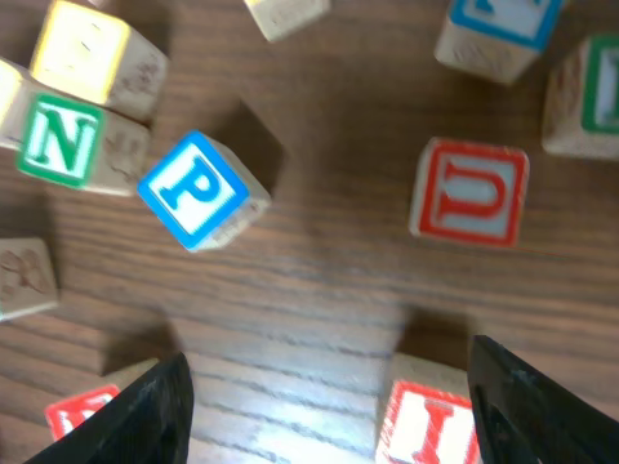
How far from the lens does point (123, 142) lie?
15.9 centimetres

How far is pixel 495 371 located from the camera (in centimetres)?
8.0

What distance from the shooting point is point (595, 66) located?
12.2 cm

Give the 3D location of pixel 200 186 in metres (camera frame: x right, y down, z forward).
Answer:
(-0.036, -0.015, 0.140)

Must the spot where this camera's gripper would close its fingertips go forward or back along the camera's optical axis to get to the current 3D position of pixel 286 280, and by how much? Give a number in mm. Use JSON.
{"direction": "forward", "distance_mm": 72}

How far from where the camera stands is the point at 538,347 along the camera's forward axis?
0.501 ft

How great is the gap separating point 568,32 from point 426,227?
0.096 metres

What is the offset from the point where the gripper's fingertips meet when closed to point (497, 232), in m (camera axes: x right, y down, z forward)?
(0.056, -0.034, 0.032)

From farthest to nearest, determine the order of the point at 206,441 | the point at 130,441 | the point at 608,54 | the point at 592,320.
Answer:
the point at 206,441
the point at 592,320
the point at 608,54
the point at 130,441

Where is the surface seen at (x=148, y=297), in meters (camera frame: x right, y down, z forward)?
(-0.067, 0.027, 0.176)

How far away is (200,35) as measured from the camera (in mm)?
172

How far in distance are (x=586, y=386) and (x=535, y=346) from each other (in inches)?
0.89

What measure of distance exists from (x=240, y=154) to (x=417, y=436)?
0.396 ft

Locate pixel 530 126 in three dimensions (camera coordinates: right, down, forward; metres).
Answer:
(0.082, -0.039, 0.153)

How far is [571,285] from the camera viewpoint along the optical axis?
15.1 cm

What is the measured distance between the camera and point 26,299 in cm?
16.6

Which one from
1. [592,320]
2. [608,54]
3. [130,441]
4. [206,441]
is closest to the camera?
[130,441]

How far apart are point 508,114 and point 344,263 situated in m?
0.083

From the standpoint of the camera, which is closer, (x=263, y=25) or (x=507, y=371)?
(x=507, y=371)

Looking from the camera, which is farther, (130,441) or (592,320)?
(592,320)

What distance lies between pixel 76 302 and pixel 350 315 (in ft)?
0.385

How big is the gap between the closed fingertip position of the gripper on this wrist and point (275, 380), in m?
0.079

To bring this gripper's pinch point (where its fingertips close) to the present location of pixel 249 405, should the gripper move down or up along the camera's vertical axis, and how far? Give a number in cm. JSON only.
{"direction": "down", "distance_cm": 3.6}

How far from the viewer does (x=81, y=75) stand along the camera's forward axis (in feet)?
0.482

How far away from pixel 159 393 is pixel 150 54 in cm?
13.2

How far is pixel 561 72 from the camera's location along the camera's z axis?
0.140 meters

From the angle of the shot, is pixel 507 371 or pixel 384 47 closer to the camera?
pixel 507 371
